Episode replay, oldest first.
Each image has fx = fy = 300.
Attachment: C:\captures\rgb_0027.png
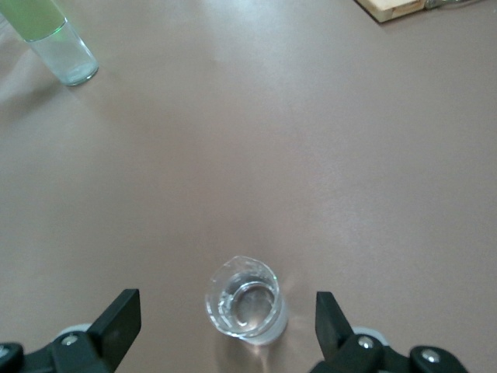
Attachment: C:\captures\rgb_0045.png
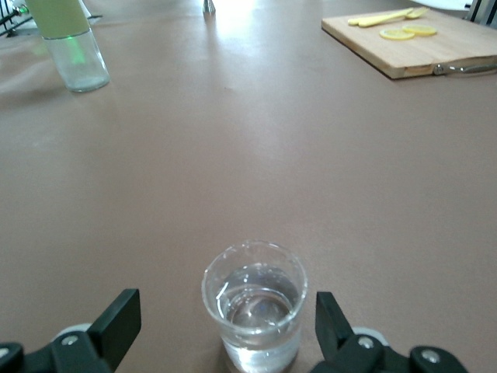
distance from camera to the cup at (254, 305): 16.6 cm
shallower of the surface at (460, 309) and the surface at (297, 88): the surface at (460, 309)
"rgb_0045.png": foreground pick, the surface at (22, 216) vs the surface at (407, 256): the surface at (407, 256)
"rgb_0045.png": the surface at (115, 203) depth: 27.4 cm
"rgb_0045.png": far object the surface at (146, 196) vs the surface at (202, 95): the surface at (202, 95)
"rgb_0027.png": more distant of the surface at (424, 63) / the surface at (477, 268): the surface at (424, 63)
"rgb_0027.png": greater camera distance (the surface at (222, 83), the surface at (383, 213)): the surface at (222, 83)
